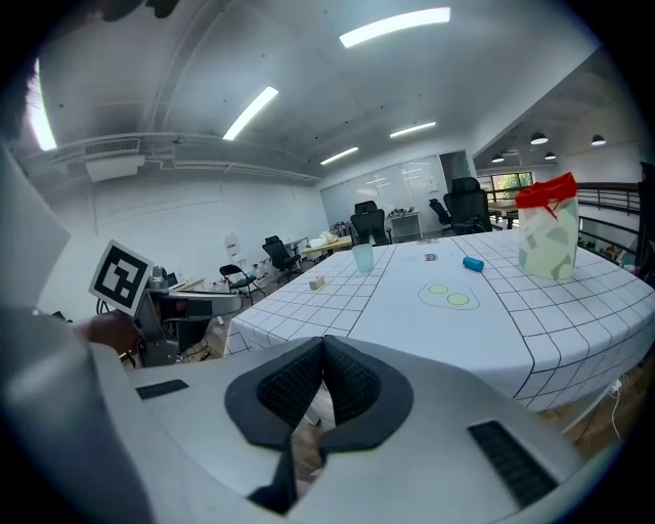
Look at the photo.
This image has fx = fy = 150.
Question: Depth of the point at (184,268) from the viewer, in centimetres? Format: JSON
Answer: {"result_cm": 224.9}

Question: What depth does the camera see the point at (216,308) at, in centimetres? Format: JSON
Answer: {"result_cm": 17.6}

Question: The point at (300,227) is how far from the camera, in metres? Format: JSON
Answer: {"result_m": 4.918}

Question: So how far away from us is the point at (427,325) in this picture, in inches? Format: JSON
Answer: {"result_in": 9.3}

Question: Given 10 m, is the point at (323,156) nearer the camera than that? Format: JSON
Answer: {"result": true}

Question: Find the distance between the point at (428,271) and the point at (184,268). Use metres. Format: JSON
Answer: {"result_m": 3.430}

